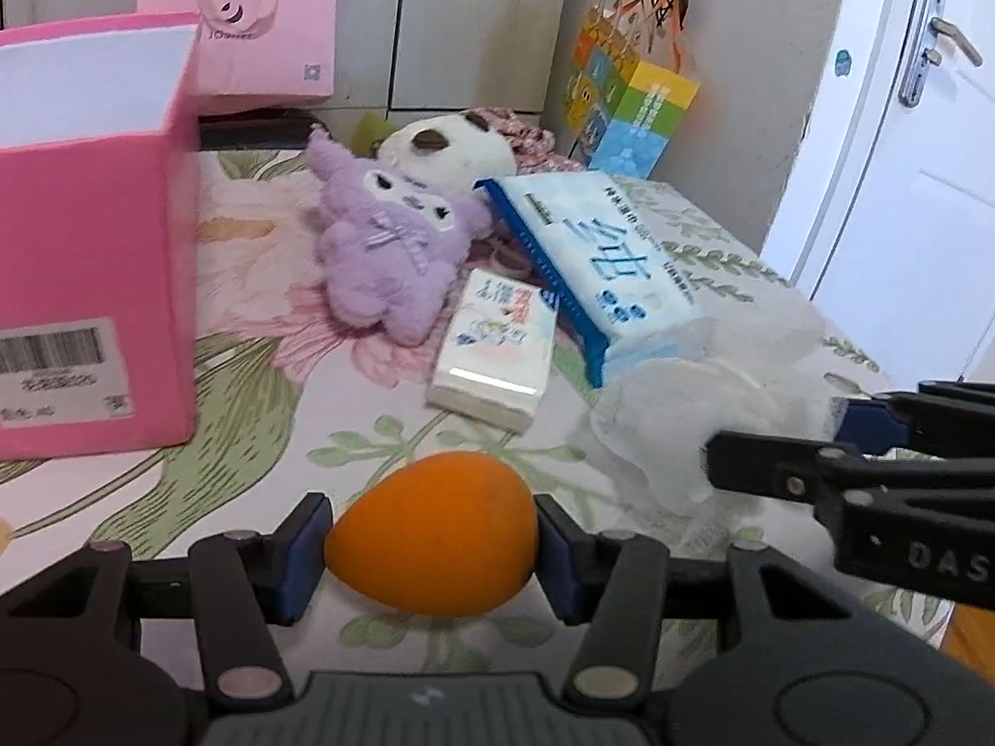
dist the orange egg-shaped foam sponge located at [440, 537] to the purple plush located at [396, 243]? Straight line: 0.162m.
What gripper opening do I need for the orange egg-shaped foam sponge located at [440, 537]? Somewhere near 0.047m.
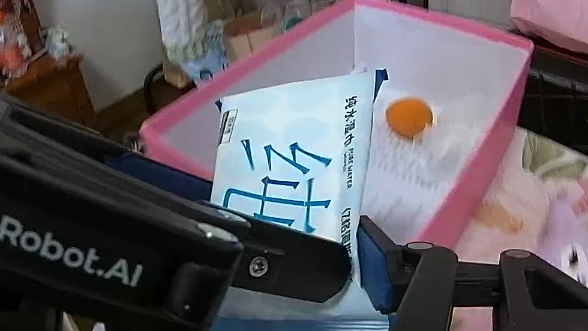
What gripper opening do I need for the orange ball located at [408, 116]? Somewhere near 0.043m.
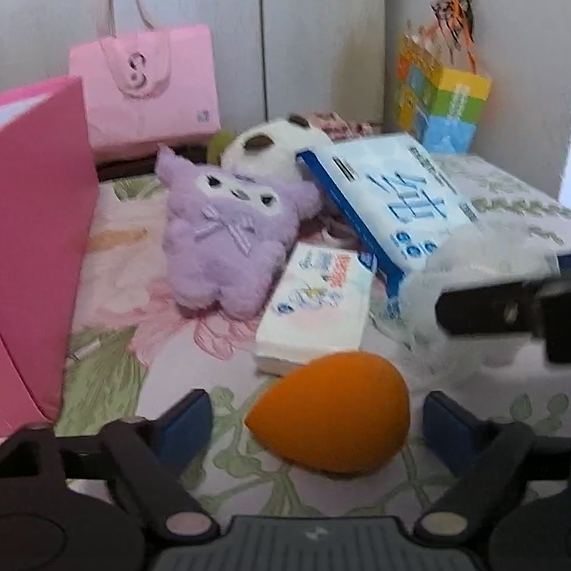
What gripper opening do I need for the orange sponge located at [338, 414]? Somewhere near 0.052m.
